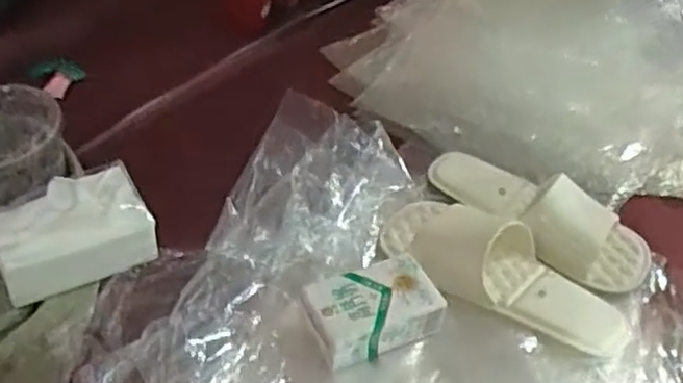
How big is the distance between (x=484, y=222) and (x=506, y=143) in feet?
0.436

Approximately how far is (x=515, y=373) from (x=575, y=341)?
0.069m

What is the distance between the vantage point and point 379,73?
2.787 ft

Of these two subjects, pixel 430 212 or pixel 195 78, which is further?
pixel 195 78

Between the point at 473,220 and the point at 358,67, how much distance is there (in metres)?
0.290

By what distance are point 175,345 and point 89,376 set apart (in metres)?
0.068

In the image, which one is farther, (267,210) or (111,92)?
(111,92)

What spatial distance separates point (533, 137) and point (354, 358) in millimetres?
311

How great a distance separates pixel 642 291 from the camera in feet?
2.157

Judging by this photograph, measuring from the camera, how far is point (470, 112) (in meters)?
0.758

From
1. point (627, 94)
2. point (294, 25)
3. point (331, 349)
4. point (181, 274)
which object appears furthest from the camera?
point (294, 25)

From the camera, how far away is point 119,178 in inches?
26.24

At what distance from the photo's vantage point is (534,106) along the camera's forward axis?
744mm

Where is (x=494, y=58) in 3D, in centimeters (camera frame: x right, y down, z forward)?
(16.4, -14.3, 77.9)

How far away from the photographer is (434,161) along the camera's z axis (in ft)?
2.436

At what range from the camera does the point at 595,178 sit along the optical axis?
74.3cm

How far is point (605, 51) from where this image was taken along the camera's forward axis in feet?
2.576

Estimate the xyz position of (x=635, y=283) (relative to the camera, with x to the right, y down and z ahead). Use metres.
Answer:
(0.269, 0.084, 0.663)

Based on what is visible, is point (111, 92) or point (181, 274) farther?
point (111, 92)

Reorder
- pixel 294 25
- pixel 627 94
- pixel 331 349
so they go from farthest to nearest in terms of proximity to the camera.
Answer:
pixel 294 25 > pixel 627 94 > pixel 331 349

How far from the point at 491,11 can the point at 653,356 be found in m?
0.410

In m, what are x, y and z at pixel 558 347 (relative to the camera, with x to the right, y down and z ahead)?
(0.177, 0.127, 0.590)

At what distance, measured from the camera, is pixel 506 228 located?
2.095ft
